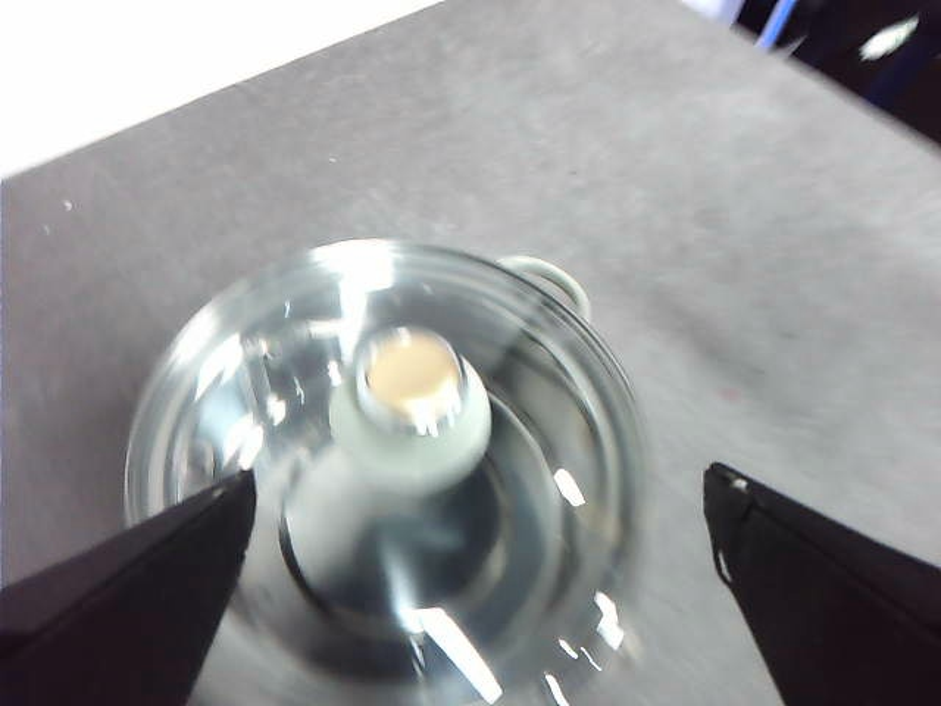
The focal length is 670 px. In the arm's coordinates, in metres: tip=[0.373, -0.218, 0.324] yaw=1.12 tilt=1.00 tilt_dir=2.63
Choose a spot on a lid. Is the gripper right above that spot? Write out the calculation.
Lid: at (384, 471)
Going straight down, the gripper lands at: (436, 693)
Offset right in the image ≈ -0.028 m
Offset up in the image ≈ 0.071 m
Image right, in the arm's axes = (cos(yaw), sin(yaw)) = (cos(1.12), sin(1.12)) = (0.436, 0.900)
Image up, in the arm's axes = (-sin(yaw), cos(yaw)) = (-0.900, 0.436)
Move = offset right · image right + offset up · image up = -0.028 · (0.436, 0.900) + 0.071 · (-0.900, 0.436) = (-0.076, 0.006) m
Goal = tip + move = (0.373, -0.218) + (-0.076, 0.006) = (0.297, -0.212) m
Distance to move = √((-0.076)² + 0.006²) = 0.076 m
Lined up (within 0.02 m)? 0.076 ≥ 0.02, so no
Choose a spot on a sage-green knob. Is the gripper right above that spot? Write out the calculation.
Sage-green knob: at (409, 405)
Going straight down, the gripper lands at: (436, 693)
Offset right in the image ≈ -0.019 m
Offset up in the image ≈ 0.087 m
Image right, in the arm's axes = (cos(yaw), sin(yaw)) = (cos(1.12), sin(1.12)) = (0.436, 0.900)
Image up, in the arm's axes = (-sin(yaw), cos(yaw)) = (-0.900, 0.436)
Move = offset right · image right + offset up · image up = -0.019 · (0.436, 0.900) + 0.087 · (-0.900, 0.436) = (-0.087, 0.021) m
Goal = tip + move = (0.373, -0.218) + (-0.087, 0.021) = (0.286, -0.197) m
Distance to move = √((-0.087)² + 0.021²) = 0.089 m
Lined up (within 0.02 m)? 0.089 ≥ 0.02, so no
